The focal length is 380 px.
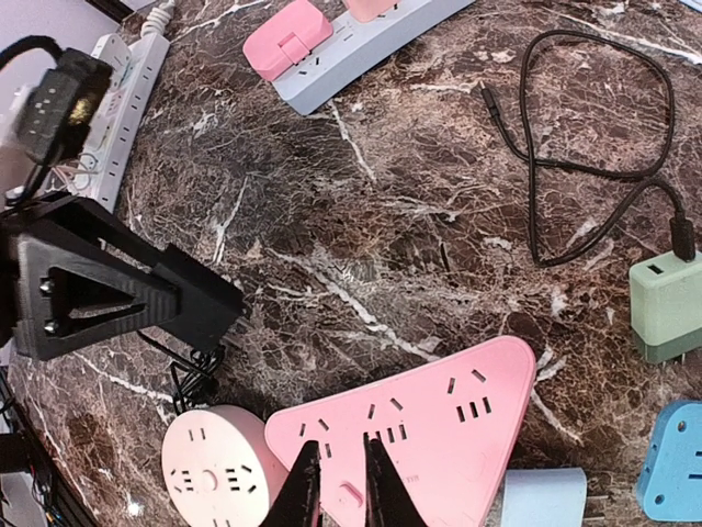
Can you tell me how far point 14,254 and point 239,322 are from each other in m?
0.16

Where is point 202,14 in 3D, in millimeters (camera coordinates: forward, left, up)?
(378, 173, 312)

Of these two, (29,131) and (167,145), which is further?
(167,145)

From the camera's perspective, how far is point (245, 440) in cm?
20.6

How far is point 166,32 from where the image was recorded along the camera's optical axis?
41.0 cm

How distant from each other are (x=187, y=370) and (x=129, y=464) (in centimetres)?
14.0

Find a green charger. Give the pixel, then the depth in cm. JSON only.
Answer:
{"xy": [667, 304], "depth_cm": 12.1}

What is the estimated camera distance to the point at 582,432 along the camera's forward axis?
0.512 feet

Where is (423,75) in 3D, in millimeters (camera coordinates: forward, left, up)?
(234, -58, 131)

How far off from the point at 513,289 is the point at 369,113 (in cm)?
15.1

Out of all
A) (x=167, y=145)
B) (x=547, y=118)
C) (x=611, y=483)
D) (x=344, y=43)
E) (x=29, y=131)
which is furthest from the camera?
(x=167, y=145)

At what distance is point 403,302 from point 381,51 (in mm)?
176

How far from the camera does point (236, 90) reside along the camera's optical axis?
311 mm

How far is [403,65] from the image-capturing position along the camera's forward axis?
242 millimetres

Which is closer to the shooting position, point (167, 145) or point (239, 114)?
point (239, 114)

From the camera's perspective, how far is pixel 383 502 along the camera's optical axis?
6.3 cm

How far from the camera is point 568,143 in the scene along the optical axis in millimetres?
186

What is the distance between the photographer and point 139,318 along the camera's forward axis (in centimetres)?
15.8
